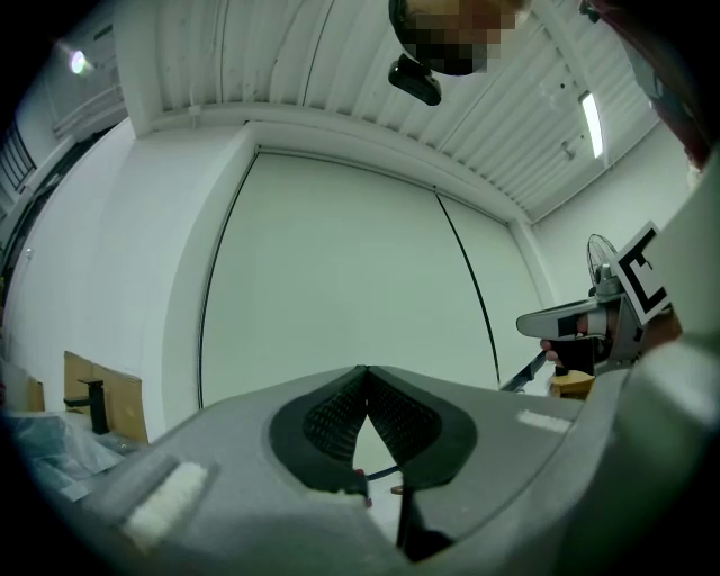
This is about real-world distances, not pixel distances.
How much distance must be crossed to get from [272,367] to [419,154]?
6.619 feet

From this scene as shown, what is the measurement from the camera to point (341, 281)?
33.26 inches

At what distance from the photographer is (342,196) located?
3.593 ft

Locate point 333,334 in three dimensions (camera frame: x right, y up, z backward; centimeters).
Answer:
(-12.1, -21.4, -73.2)

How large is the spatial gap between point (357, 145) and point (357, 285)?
1239mm

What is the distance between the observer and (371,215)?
1115 mm

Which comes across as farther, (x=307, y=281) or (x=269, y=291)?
(x=307, y=281)

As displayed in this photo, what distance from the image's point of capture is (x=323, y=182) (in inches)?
43.02

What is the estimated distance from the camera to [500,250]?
1750 mm

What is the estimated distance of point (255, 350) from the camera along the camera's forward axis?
0.596 metres

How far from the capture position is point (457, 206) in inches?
67.72

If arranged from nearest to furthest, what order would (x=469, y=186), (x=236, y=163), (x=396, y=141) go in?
(x=236, y=163)
(x=396, y=141)
(x=469, y=186)

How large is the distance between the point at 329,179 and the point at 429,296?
1.090m

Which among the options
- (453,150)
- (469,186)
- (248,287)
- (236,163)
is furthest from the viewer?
(469,186)

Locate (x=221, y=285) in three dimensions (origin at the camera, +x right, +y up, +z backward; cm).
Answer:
(-62.2, 0.6, -63.2)

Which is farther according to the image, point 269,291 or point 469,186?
point 469,186

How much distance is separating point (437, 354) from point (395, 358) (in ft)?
0.903

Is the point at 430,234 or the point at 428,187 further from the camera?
the point at 428,187

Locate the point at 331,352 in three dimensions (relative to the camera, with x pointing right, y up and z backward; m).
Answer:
(-0.127, -0.285, -0.697)

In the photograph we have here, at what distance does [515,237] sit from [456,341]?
8.746 feet

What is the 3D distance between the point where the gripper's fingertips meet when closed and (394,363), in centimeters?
75.1

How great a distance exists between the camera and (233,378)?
0.523m

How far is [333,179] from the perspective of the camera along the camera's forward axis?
1.144m

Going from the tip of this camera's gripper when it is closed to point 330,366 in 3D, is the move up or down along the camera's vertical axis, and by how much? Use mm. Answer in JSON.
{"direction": "down", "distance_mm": 284}

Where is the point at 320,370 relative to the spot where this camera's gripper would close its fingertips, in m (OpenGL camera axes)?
(-0.177, -0.296, -0.542)

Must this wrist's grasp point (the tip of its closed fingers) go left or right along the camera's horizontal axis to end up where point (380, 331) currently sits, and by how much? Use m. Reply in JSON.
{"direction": "right", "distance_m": 0.090}

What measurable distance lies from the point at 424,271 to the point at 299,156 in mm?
1323
